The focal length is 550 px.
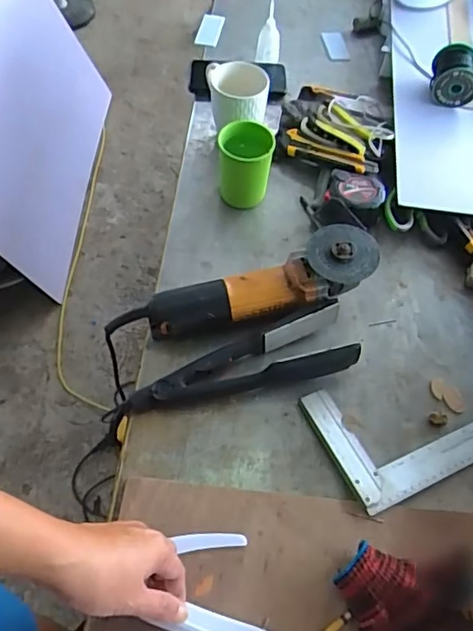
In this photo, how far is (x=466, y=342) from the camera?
0.717m

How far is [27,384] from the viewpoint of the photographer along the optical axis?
55.80 inches

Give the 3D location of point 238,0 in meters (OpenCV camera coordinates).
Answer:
(0.004, -0.624, 1.089)

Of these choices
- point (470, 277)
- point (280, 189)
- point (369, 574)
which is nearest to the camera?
point (369, 574)

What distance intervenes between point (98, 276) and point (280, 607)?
1.230m

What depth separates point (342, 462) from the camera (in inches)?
23.57

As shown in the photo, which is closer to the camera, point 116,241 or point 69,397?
point 69,397

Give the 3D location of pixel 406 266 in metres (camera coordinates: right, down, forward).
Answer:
(0.242, -0.070, 0.776)

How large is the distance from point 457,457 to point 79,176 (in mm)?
1587

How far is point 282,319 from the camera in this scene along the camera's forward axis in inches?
25.61

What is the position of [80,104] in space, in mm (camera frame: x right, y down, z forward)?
(-502, -682, 1799)

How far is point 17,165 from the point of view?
1.858m

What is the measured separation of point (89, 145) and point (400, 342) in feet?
4.784

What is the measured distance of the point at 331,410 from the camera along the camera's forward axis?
0.634 m

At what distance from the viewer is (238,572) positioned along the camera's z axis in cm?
54.6

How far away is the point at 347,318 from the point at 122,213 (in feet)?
3.816

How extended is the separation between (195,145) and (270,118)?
0.453 feet

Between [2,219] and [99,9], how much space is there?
35.63 inches

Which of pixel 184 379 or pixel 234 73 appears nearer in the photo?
pixel 184 379

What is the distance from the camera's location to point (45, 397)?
4.593ft

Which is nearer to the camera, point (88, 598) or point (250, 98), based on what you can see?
point (88, 598)

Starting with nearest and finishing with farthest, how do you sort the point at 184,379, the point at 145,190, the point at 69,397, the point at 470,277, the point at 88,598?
1. the point at 88,598
2. the point at 184,379
3. the point at 470,277
4. the point at 69,397
5. the point at 145,190

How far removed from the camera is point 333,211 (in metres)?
0.783
